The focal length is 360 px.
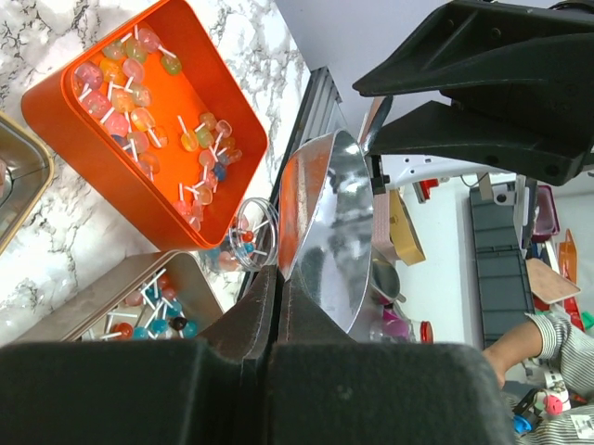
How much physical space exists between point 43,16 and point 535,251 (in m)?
2.800

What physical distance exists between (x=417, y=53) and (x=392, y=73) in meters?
0.026

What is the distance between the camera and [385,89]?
196 millimetres

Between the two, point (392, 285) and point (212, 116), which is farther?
point (392, 285)

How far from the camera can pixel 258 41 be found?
1.881 feet

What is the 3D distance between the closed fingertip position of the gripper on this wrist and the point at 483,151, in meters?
0.150

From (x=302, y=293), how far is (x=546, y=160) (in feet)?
0.591

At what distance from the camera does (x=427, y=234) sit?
8.559 feet

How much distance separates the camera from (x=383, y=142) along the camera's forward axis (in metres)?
0.229

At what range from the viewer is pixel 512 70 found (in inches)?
7.07

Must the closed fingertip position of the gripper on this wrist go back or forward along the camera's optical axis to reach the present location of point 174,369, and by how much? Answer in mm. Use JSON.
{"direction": "back", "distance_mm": 116}

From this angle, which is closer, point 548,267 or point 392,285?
point 392,285

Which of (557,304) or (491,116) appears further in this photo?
(557,304)

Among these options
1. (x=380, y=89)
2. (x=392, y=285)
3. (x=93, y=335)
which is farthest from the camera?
(x=392, y=285)

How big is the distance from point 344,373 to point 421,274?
2577 millimetres

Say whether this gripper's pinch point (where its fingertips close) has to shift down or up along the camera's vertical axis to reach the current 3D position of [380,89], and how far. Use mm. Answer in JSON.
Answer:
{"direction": "up", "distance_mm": 93}

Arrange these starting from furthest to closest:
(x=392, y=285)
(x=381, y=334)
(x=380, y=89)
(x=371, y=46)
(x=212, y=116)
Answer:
1. (x=392, y=285)
2. (x=381, y=334)
3. (x=371, y=46)
4. (x=212, y=116)
5. (x=380, y=89)

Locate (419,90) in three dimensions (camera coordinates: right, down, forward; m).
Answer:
(0.064, -0.074, 0.195)

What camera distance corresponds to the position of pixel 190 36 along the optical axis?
0.374 metres

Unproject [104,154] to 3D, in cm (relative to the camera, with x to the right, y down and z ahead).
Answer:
(-14.6, -5.4, 27.0)

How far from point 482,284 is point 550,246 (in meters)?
0.599

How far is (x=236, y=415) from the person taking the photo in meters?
0.057

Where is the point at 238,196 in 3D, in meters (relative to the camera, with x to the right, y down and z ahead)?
(-0.066, -0.033, 0.394)

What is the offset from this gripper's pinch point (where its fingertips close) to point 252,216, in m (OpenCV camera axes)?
(-0.058, -0.033, 0.353)

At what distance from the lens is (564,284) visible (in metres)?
2.098

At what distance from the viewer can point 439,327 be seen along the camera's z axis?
2229 millimetres
